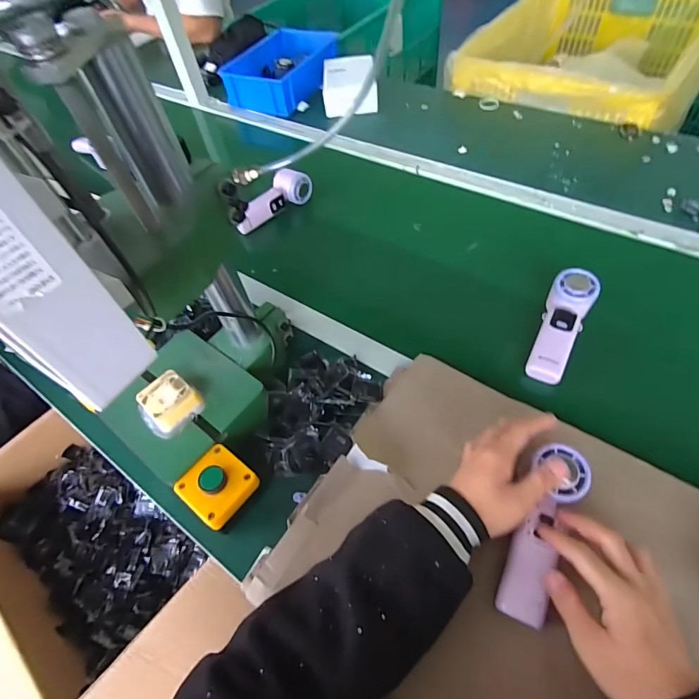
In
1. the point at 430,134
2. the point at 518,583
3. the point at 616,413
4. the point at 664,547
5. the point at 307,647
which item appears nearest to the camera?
the point at 307,647

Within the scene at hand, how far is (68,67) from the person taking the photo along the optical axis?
0.245 metres

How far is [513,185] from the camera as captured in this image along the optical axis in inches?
30.17

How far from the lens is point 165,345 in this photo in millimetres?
546

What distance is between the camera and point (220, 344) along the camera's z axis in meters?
0.546

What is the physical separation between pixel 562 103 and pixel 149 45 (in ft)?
4.639

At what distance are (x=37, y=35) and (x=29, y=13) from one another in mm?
14

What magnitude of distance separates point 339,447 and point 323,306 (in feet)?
1.399

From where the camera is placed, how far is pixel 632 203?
70.2 centimetres

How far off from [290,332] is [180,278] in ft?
0.863

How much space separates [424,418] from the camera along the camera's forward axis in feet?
1.643

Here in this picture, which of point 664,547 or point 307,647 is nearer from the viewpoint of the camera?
point 307,647

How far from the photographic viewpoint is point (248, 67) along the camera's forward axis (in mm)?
1049

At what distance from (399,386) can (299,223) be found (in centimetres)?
44.0

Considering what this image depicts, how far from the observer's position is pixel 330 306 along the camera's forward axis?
2.827 ft

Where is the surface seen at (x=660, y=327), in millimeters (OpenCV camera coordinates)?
(554, -40, 723)

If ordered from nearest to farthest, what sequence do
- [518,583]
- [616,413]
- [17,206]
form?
[17,206] → [518,583] → [616,413]

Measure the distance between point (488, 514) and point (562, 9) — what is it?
1514 millimetres

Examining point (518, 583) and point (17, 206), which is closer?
point (17, 206)

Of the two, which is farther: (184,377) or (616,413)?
(616,413)

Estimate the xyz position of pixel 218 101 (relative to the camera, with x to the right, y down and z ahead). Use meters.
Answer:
(-0.347, -0.653, 1.071)

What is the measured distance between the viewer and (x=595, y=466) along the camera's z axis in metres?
0.478

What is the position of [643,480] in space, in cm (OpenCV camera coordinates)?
(32.1, 14.3, 44.3)
